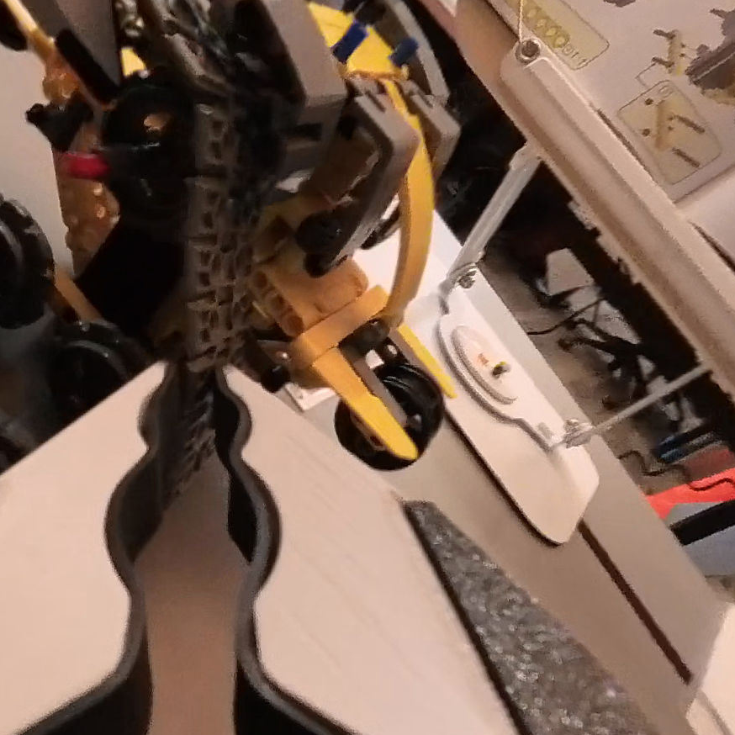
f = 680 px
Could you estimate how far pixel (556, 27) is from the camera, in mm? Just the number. 383
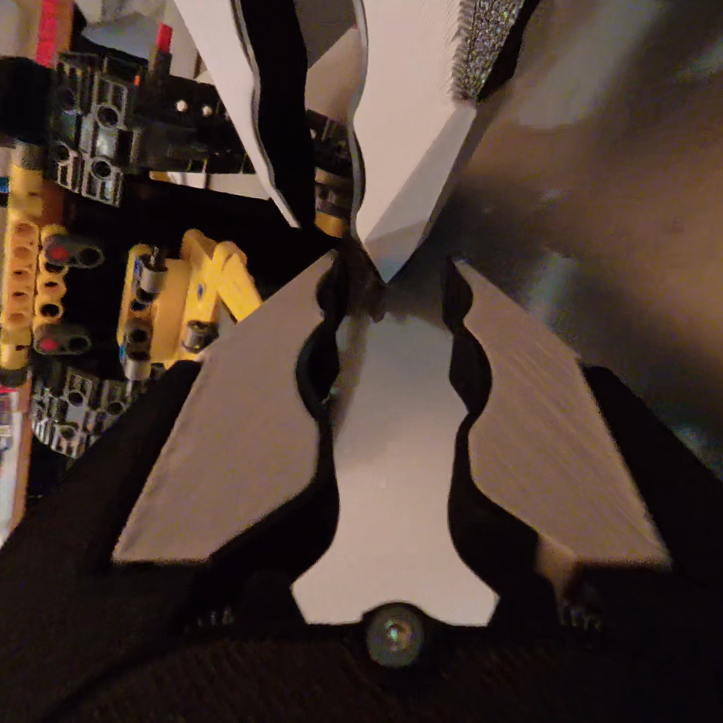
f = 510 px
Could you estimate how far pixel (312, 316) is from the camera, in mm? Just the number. 108
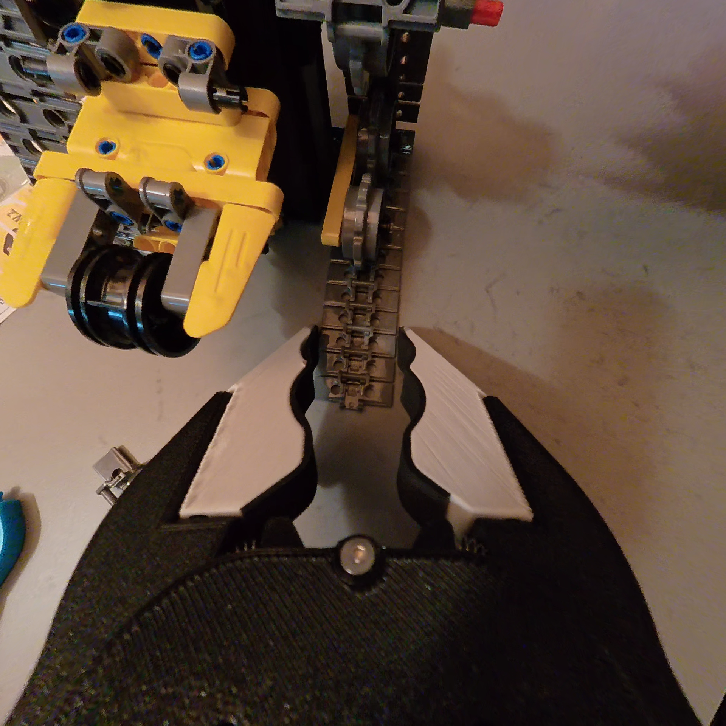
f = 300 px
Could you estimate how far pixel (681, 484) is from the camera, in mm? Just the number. 143
